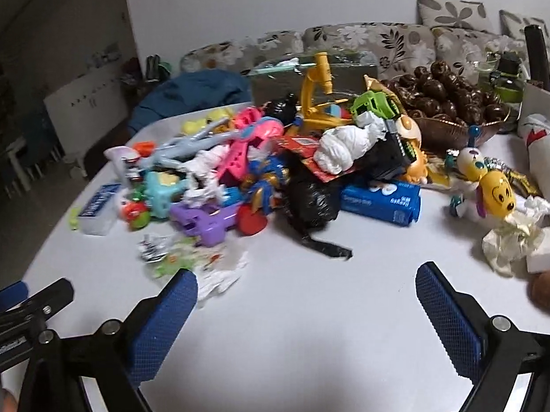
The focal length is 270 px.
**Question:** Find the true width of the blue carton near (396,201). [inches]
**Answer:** 1.5 inches

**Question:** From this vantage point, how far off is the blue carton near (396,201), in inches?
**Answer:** 10.1 inches

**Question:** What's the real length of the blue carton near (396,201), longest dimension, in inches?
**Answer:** 3.2 inches

